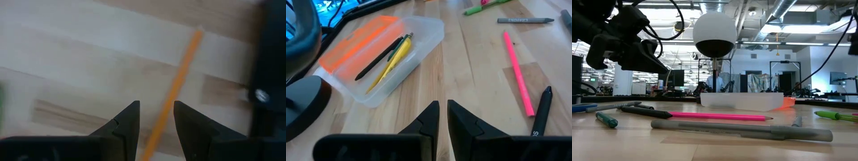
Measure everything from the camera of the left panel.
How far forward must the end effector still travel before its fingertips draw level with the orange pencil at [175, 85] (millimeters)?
In the pointing direction, the distance still to close between the jaws and the orange pencil at [175, 85] is 41 mm.

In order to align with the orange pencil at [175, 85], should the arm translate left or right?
The side of the gripper that the orange pencil at [175, 85] is on is the right.

